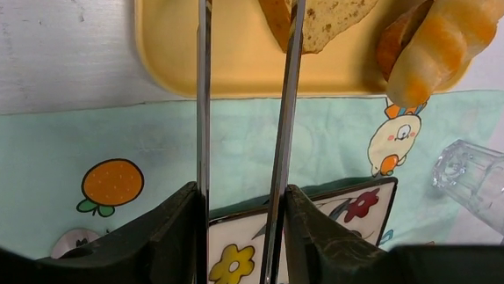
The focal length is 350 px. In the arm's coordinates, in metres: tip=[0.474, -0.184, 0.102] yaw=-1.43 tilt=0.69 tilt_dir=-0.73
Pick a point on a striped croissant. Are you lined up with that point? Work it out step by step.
Striped croissant: pixel (455, 25)
Going straight down, the gripper lands at: (175, 129)
Gap right in the picture ≈ 0.167 m
Gap up in the picture ≈ 0.056 m
Picture right, in the arm's axes = (cos(yaw), sin(yaw)) = (cos(-1.43), sin(-1.43)) = (0.140, -0.990)
Picture up, in the arm's axes = (-sin(yaw), cos(yaw)) = (0.990, 0.140)
Move = gap right · picture right + gap up · picture up = 0.167 · (0.140, -0.990) + 0.056 · (0.990, 0.140) = (0.079, -0.157) m
New position = tip + move = (0.474, -0.184) + (0.079, -0.157) = (0.553, -0.341) m
Length of the move = √(0.079² + (-0.157)²) = 0.176 m
Lined up (within 0.02 m)? 0.176 ≥ 0.02, so no
